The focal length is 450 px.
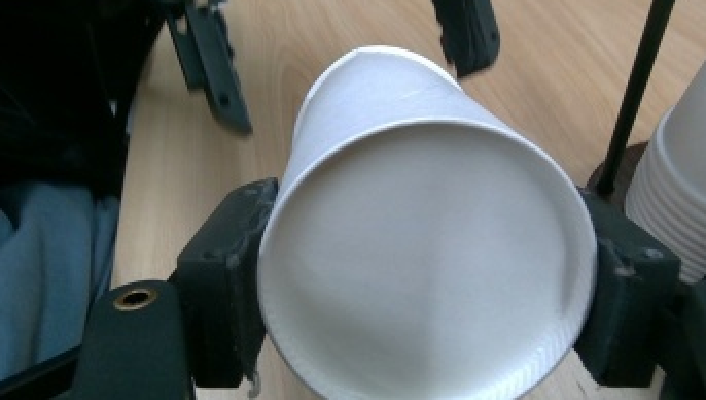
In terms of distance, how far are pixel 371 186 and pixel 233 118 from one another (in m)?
0.078

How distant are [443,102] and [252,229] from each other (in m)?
0.039

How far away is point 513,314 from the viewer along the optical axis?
7.6cm

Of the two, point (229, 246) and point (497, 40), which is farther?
point (497, 40)

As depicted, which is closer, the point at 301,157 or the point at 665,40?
the point at 301,157

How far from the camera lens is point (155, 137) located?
12.80 inches

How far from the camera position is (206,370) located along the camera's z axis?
7.4 centimetres

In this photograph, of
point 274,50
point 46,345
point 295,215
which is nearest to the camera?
point 295,215

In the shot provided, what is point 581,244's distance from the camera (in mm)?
72

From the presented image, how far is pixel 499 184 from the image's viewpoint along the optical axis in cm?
6.9

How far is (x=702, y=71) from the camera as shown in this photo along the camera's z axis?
147mm

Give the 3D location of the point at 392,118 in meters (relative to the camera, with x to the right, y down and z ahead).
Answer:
(0.006, -0.012, 0.066)

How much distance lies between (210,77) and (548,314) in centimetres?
11.1

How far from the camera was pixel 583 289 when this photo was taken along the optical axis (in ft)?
0.244

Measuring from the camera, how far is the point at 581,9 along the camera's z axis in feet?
1.062

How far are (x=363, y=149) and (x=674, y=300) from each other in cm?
5.6

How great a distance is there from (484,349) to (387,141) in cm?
4.1

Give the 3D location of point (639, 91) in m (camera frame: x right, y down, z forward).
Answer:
(0.109, -0.041, 0.164)

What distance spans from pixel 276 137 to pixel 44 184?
158 mm

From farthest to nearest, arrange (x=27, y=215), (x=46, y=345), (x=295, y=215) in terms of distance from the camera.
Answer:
(x=27, y=215), (x=46, y=345), (x=295, y=215)

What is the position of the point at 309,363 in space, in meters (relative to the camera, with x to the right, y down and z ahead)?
(-0.007, 0.028, 0.077)

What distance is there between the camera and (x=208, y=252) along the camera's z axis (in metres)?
0.071
